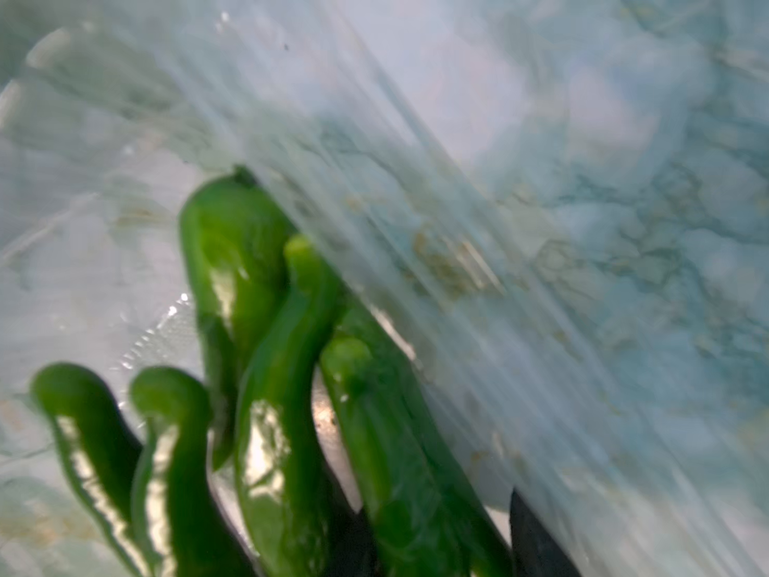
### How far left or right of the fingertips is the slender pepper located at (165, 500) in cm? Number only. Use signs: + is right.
-5.4

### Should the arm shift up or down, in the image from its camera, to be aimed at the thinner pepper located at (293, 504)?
up

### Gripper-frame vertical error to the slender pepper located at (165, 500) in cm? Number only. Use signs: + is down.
-2.5

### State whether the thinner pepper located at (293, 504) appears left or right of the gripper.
left

